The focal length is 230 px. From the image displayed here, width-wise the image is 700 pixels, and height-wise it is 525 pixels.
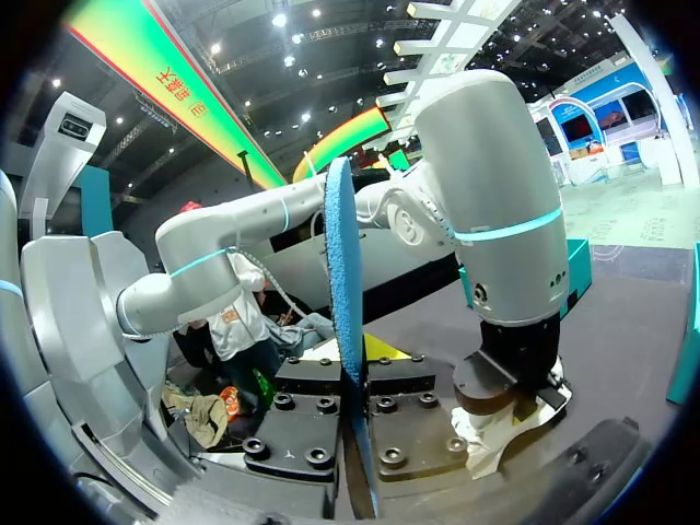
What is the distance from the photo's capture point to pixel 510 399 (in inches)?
5.54

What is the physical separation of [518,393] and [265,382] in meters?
1.45

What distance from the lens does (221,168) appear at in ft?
18.03

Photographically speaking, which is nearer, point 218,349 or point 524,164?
point 524,164

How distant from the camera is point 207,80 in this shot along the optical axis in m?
3.47

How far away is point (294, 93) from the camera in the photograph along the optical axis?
16.708 ft

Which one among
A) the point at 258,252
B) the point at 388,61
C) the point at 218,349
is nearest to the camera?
the point at 218,349

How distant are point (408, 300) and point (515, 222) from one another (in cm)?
283.0

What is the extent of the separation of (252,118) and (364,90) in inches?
134.56

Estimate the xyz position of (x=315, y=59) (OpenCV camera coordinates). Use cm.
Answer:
(-99.6, -482.9, 428.6)

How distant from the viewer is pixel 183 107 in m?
3.65

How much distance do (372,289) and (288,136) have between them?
556.2 centimetres

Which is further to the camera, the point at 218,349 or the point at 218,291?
the point at 218,349

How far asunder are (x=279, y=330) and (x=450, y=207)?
1.74m

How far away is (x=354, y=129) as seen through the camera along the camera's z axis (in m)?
6.25

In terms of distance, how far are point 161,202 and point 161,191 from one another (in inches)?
13.08

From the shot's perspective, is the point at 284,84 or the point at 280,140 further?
the point at 280,140

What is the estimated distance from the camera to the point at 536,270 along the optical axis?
0.12 metres

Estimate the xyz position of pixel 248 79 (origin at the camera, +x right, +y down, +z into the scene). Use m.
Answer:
(-2.604, -4.226, 4.068)

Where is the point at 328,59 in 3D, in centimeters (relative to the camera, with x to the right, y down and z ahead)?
(-67.9, -491.6, 440.2)

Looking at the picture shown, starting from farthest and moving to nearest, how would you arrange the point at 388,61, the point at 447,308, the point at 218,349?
the point at 388,61, the point at 218,349, the point at 447,308

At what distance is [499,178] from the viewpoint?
4.65 inches

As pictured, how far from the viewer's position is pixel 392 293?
2.77 meters
